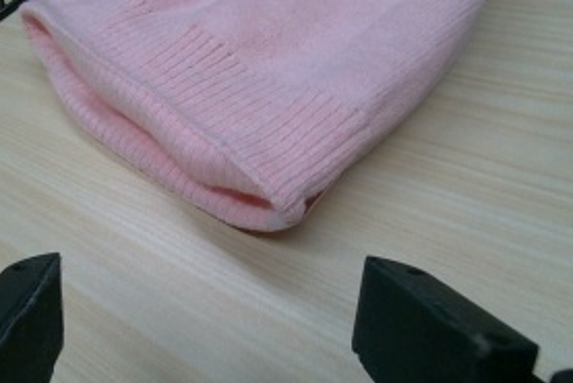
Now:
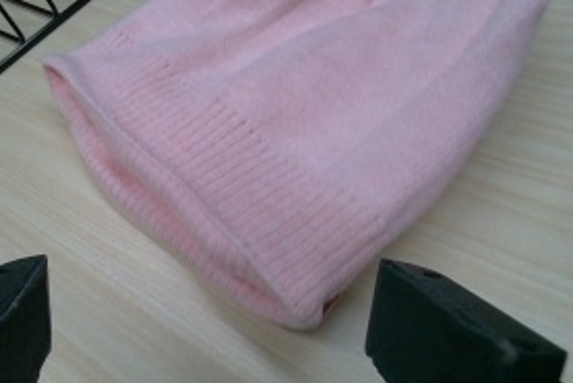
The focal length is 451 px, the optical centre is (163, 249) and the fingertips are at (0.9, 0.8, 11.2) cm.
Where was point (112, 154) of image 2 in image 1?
[89, 87]
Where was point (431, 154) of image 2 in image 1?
[410, 51]
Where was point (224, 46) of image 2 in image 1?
out of view
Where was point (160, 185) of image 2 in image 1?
[137, 103]
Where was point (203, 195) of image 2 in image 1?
[181, 109]
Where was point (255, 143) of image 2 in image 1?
[233, 64]
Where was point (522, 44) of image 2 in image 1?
out of view
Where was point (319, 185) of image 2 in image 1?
[298, 91]
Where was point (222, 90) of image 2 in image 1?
[199, 17]
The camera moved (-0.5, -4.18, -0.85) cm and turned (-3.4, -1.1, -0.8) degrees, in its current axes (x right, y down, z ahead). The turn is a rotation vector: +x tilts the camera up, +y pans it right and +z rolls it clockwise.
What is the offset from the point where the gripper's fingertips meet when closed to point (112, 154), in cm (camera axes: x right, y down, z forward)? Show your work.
Same point in image 1: (89, 87)
Lens distortion: small
With the camera's turn undone = (89, 87) rotated by (3.4, 1.1, 0.8) degrees = (99, 56)
Parallax in y = 56 − 154 = -98 px
Pixels from centre = 56 − 249 = -193 px
Depth = (focal length × move down − pixels from centre × move ahead) / parallax = (451 × (-4.18) − (-193) × (-0.85)) / (-98) = (-1885.18 − 164.05) / (-98) = -2049.23 / (-98) = 20.9 cm
Right of the camera = (x − centre x) × depth / focal length = (112 − 163) × 20.9 / 451 = -2.4 cm
Down from the camera = (y − centre y) × depth / focal length = (154 − 249) × 20.9 / 451 = -4.4 cm
Offset = (right, down, depth) − fingertips = (-2.4, -4.4, 20.9) − (0.9, 0.8, 11.2) = (-3.3, -5.2, 9.7) cm
Between the fingers? no
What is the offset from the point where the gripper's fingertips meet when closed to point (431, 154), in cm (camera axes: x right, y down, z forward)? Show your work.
Same point in image 1: (410, 51)
Lens distortion: small
With the camera's turn undone = (410, 51) rotated by (3.4, 1.1, 0.8) degrees = (432, 19)
Parallax in y = 19 − 154 = -135 px
Pixels from centre = 19 − 249 = -230 px
Depth = (focal length × move down − pixels from centre × move ahead) / parallax = (451 × (-4.18) − (-230) × (-0.85)) / (-135) = (-1885.18 − 195.5) / (-135) = -2080.68 / (-135) = 15.4 cm
Right of the camera = (x − centre x) × depth / focal length = (431 − 163) × 15.4 / 451 = 9.2 cm
Down from the camera = (y − centre y) × depth / focal length = (154 − 249) × 15.4 / 451 = -3.2 cm
Offset = (right, down, depth) − fingertips = (9.2, -3.2, 15.4) − (0.9, 0.8, 11.2) = (8.3, -4.0, 4.2) cm
Between the fingers? no
